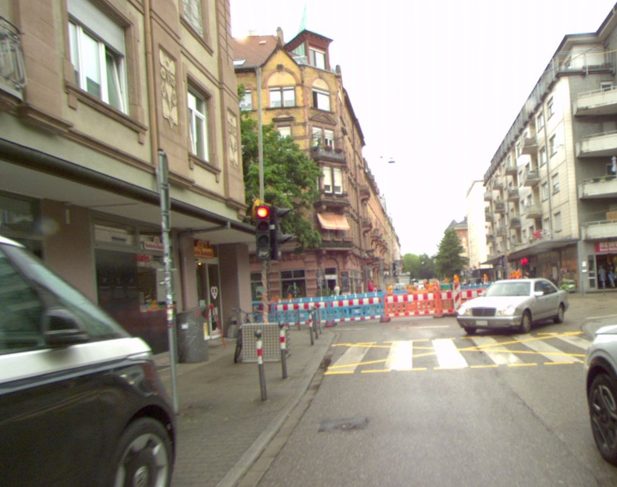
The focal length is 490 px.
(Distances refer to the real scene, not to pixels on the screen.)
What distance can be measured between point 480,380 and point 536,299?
617 cm

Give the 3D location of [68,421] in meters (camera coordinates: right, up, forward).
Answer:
(-1.15, -0.91, 2.73)

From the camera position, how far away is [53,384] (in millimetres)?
2549

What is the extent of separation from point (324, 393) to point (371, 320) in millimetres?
12083

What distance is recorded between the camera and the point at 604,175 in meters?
28.9

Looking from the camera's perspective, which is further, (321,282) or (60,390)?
(321,282)

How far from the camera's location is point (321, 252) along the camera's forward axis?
38.1 meters

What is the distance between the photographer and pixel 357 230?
156ft

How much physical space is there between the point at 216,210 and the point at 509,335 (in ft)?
29.7

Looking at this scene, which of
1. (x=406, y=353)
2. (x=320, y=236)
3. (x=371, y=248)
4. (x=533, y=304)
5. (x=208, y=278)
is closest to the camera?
(x=406, y=353)

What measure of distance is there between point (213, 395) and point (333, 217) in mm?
31502

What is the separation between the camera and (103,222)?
982cm

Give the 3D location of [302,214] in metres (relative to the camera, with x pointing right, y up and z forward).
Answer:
(0.03, 1.92, 34.97)

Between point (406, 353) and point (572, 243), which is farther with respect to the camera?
point (572, 243)

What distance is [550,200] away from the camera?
33.6 metres

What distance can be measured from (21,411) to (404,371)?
23.2 ft

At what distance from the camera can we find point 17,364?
2.65 metres

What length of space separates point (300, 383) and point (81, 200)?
165 inches

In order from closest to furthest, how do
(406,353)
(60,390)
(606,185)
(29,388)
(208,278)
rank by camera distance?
1. (29,388)
2. (60,390)
3. (406,353)
4. (208,278)
5. (606,185)

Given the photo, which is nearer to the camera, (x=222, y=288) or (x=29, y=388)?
(x=29, y=388)

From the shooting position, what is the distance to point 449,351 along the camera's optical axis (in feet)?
34.8

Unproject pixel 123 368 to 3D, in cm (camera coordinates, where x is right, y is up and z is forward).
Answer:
(-113, -83, 346)

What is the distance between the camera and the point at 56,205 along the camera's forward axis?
8233 millimetres
